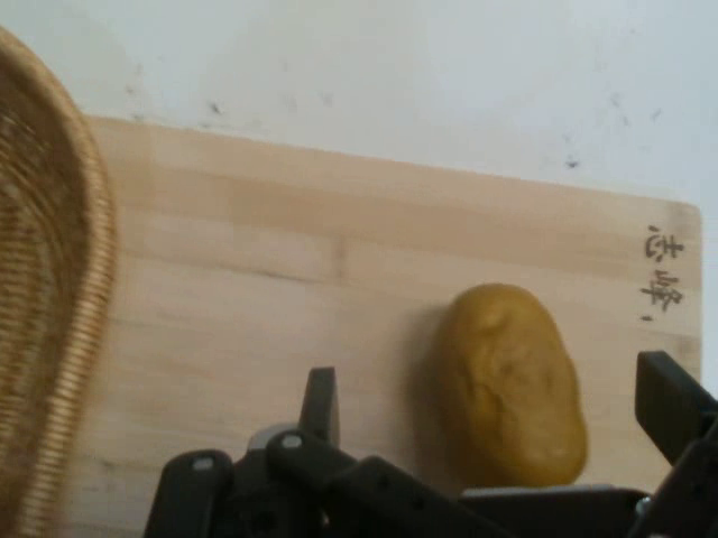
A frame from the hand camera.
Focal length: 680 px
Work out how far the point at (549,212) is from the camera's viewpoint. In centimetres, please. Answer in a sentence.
The estimated depth of the point at (549,212) from the camera is 34.3 centimetres.

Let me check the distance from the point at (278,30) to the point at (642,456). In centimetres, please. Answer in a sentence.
The point at (278,30) and the point at (642,456) are 28.1 centimetres apart.

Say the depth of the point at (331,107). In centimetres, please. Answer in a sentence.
Seen from the camera, the point at (331,107) lies at a depth of 35.7 centimetres.

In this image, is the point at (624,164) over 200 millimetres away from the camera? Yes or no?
yes

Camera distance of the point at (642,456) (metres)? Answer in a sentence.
The point at (642,456) is at a depth of 0.313 metres.

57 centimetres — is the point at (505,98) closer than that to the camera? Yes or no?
yes

